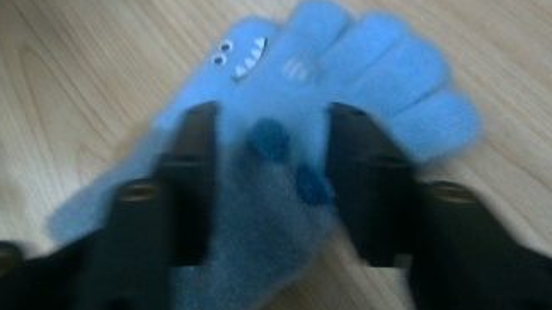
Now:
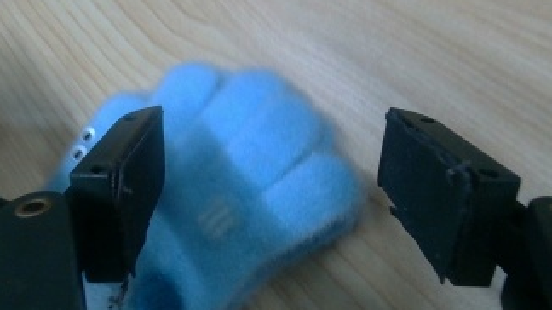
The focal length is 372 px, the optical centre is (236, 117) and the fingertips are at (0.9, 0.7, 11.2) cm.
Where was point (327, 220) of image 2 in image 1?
[455, 142]
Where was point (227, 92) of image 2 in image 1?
[361, 28]
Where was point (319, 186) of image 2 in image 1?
[450, 115]
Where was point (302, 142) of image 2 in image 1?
[432, 79]
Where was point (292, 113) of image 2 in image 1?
[424, 54]
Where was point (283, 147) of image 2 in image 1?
[416, 80]
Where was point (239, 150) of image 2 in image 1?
[375, 76]
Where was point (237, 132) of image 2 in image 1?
[374, 61]
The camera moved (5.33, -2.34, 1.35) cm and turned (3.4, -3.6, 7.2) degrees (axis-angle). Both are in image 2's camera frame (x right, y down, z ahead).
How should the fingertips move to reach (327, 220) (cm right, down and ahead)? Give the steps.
Same point in image 1: (455, 142)
Lens distortion: small
Without the rotation = (455, 142) rotated by (-3.4, 3.6, -7.2) degrees = (491, 135)
Parallax in x = 491 - 327 = 164 px
Pixels from centre = 491 - 236 = 255 px
Depth = (focal length * move right - pixels from centre * move ahead) / parallax = (372 * 5.33 - 255 * 1.35) / 164 = (1982.76 - 344.25) / 164 = 1638.51 / 164 = 10.0 cm
Right of the camera = (x - centre x) * depth / focal length = (327 - 236) * 10.0 / 372 = 2.4 cm
Down from the camera = (y - centre y) * depth / focal length = (220 - 117) * 10.0 / 372 = 2.8 cm
From the fingertips = (right, down, depth) - fingertips = (2.4, 2.8, 10.0) - (0.9, 0.7, 11.2) = (1.5, 2.1, -1.2) cm
Between the fingers? maybe
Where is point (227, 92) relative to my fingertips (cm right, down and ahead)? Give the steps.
Same point in image 1: (361, 28)
Lens distortion: small
Without the rotation = (361, 28) rotated by (-3.4, 3.6, -7.2) degrees = (375, 33)
Parallax in x = 375 - 227 = 148 px
Pixels from centre = 375 - 236 = 139 px
Depth = (focal length * move right - pixels from centre * move ahead) / parallax = (372 * 5.33 - 139 * 1.35) / 148 = (1982.76 - 187.65) / 148 = 1795.11 / 148 = 12.1 cm
Right of the camera = (x - centre x) * depth / focal length = (227 - 236) * 12.1 / 372 = -0.3 cm
Down from the camera = (y - centre y) * depth / focal length = (92 - 117) * 12.1 / 372 = -0.8 cm
From the fingertips = (right, down, depth) - fingertips = (-0.3, -0.8, 12.1) - (0.9, 0.7, 11.2) = (-1.2, -1.5, 0.9) cm
Between the fingers? maybe
